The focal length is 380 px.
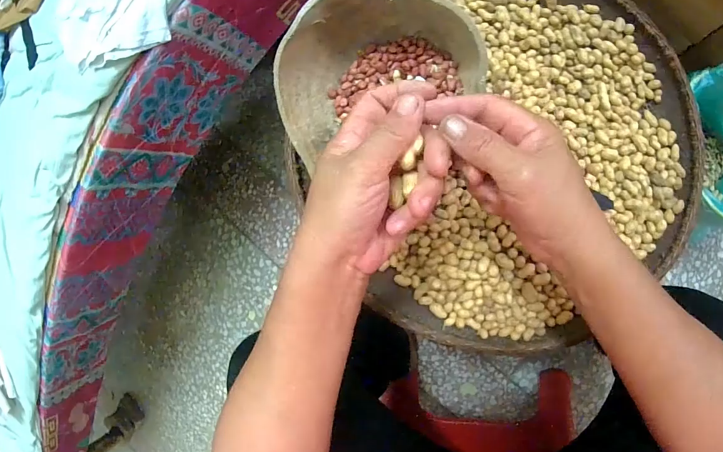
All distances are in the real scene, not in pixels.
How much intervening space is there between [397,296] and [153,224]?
766 mm

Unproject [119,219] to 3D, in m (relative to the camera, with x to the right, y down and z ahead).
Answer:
(-0.341, -0.022, 0.461)

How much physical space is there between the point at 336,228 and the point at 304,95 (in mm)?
242

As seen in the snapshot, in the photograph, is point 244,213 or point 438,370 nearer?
point 438,370

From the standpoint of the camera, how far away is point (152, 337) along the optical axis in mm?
914

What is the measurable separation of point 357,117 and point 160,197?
39.2 centimetres

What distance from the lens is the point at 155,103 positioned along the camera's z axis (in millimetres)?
393

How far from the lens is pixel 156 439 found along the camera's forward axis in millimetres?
941

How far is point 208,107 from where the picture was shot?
0.482 m

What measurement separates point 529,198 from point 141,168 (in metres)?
0.455

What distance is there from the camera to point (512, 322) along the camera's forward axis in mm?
394

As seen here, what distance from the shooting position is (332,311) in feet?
0.822

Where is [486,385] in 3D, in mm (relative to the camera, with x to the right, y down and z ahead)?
(250, 323, 701)

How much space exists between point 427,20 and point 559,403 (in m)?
0.636

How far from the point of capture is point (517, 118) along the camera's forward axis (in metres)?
0.228

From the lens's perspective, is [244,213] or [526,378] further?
[244,213]

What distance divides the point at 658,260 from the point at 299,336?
1.273 feet

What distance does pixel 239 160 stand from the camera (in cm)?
83.5

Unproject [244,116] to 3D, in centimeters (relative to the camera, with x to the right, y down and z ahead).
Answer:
(-26.9, -25.2, 82.4)

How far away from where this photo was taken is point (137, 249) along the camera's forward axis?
0.913 meters
